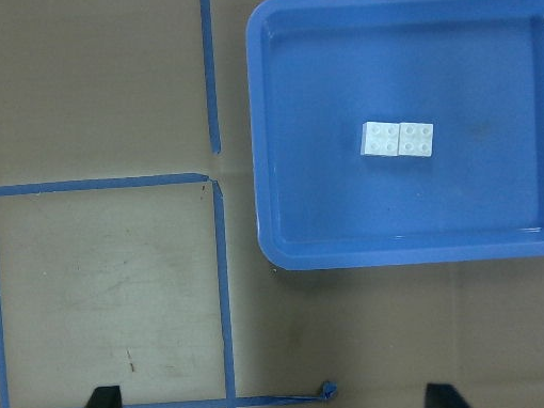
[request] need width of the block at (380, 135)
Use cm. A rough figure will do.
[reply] 3 centimetres.
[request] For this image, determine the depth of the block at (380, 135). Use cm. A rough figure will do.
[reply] 49 centimetres.
